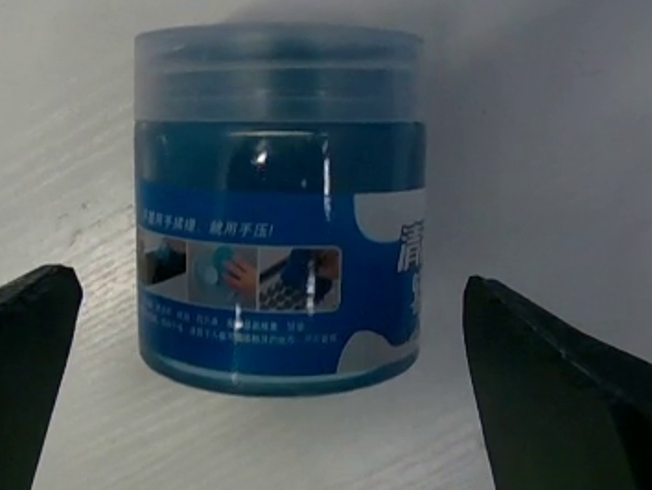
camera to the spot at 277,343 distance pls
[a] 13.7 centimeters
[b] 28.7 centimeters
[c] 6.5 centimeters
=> [a]
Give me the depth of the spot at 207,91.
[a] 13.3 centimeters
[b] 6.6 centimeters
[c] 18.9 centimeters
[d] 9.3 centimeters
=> [a]
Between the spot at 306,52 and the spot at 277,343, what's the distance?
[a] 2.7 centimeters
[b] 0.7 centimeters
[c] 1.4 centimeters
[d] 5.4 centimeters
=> [d]
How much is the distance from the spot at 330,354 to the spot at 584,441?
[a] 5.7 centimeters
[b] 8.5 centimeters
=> [a]
